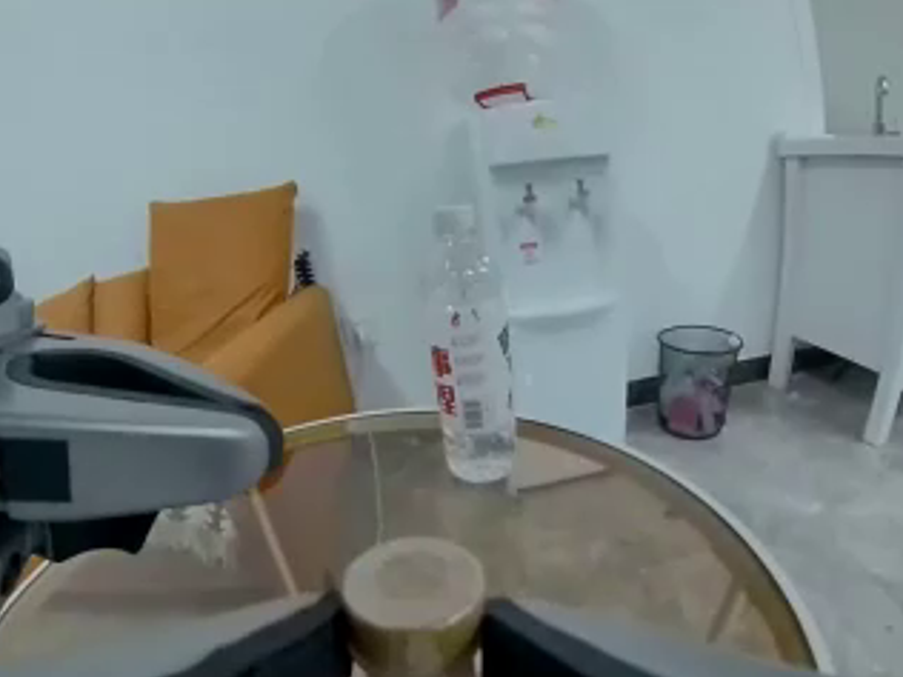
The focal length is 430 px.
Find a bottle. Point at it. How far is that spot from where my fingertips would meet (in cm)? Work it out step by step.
Where the fingertips would meet: pixel (375, 593), depth ≈ 10.7 cm
Bottle: pixel (470, 358), depth ≈ 33.3 cm
Ahead = object depth - fingertip depth = 33.3 - 10.7 = 22.6 cm
Right of the fingertips ≈ 6.1 cm
Down from the fingertips ≈ -7.9 cm
Total distance = sqrt(ahead^2 + right^2 + down^2) = sqrt(22.6^2 + 6.1^2 + (-7.9)^2) = 24.7 cm
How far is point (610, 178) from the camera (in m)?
0.786
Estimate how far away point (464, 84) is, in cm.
81.3
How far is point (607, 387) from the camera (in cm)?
98.0
